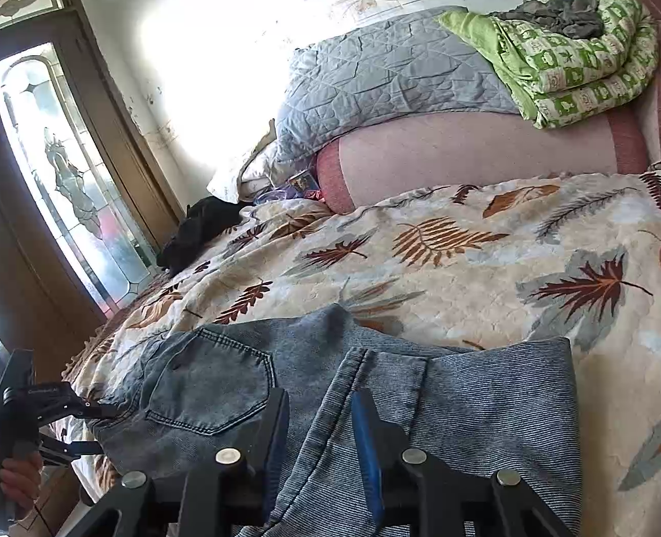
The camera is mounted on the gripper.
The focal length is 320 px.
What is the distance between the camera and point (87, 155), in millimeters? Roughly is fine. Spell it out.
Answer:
one thousand millimetres
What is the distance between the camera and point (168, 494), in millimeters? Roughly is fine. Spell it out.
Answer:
fifty-six millimetres
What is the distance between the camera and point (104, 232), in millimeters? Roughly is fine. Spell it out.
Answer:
one thousand sixty-two millimetres
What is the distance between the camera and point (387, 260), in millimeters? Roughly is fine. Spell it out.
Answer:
four hundred twenty-nine millimetres
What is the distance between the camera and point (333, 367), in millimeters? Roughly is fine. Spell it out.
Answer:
two hundred fifty-seven millimetres
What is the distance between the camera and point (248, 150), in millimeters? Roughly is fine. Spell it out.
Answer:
eight hundred ninety-three millimetres
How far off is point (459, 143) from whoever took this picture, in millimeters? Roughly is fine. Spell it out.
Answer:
five hundred seventy-two millimetres
